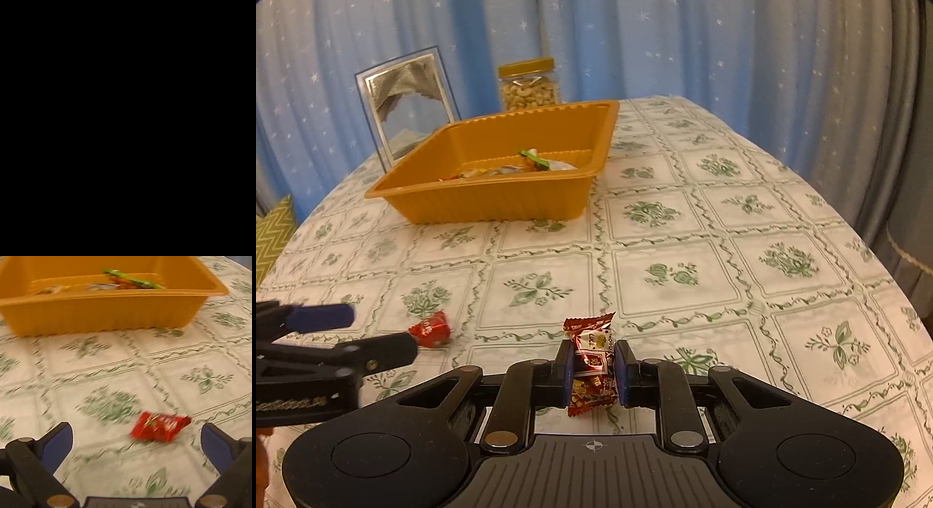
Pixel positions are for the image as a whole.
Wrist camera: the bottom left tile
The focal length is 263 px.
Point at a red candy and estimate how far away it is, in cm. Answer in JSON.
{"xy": [159, 426], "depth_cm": 19.3}
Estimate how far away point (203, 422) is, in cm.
21.0
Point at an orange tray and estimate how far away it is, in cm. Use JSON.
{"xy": [95, 312], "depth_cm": 27.0}
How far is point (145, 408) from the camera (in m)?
0.22
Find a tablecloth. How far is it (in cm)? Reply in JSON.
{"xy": [200, 358], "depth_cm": 27.5}
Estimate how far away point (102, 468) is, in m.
0.17
